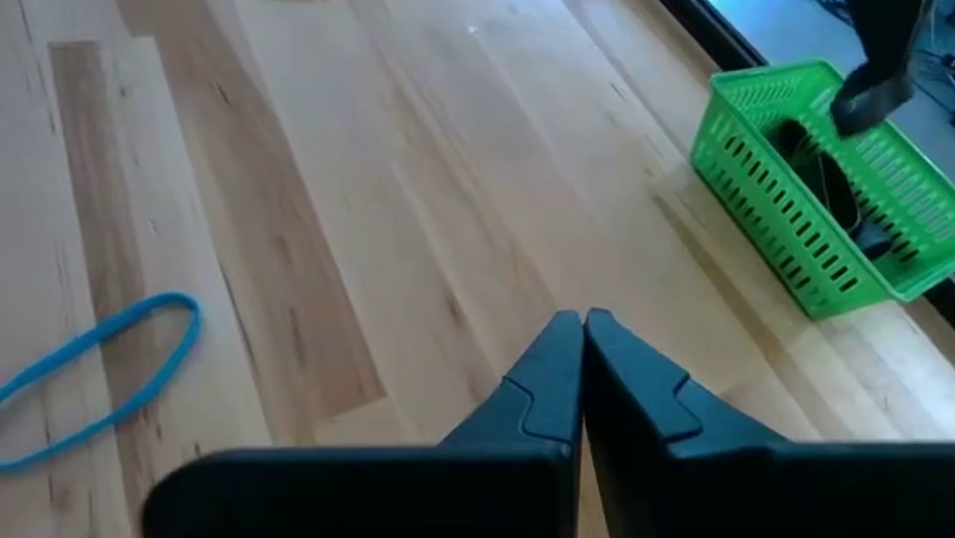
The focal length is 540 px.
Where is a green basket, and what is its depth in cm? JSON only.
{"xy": [942, 231], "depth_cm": 31.1}
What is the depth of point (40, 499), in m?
0.167
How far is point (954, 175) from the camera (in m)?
2.082
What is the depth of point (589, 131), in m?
0.334
